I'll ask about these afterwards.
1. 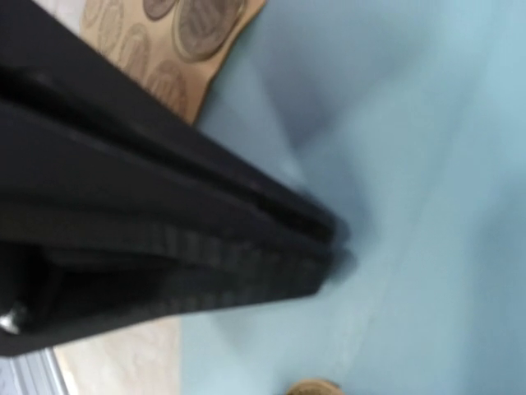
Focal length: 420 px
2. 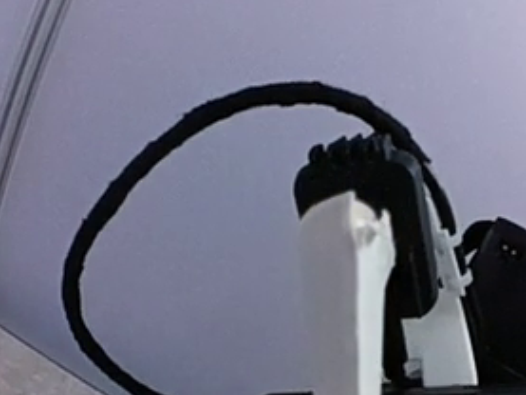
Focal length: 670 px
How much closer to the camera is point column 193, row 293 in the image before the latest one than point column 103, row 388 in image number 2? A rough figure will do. 71cm
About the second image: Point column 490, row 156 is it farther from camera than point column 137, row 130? no
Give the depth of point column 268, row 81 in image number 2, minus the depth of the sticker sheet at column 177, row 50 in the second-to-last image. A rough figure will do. 63cm
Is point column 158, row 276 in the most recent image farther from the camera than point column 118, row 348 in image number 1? yes
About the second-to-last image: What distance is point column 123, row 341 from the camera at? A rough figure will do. 15cm
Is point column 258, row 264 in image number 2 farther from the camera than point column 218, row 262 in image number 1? yes
